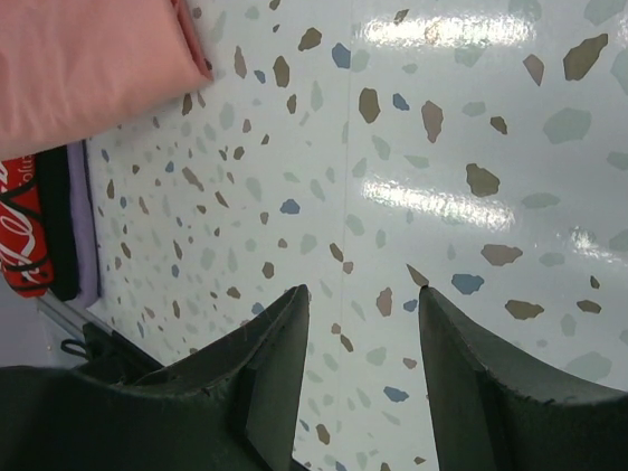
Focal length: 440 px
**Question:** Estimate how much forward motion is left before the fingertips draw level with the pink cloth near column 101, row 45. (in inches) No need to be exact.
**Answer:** Roughly 9 inches.

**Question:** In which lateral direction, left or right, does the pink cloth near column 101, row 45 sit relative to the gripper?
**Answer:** Left.

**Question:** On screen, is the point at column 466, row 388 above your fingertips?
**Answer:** No.

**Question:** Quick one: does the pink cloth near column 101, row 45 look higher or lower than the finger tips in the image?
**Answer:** Higher.

